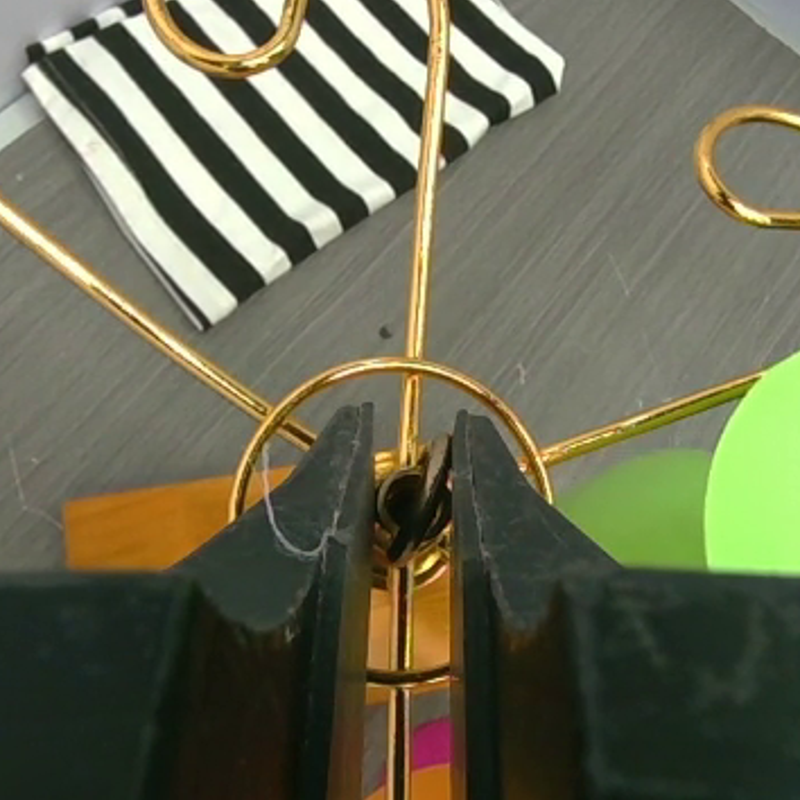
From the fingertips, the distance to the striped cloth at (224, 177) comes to 0.391 m.
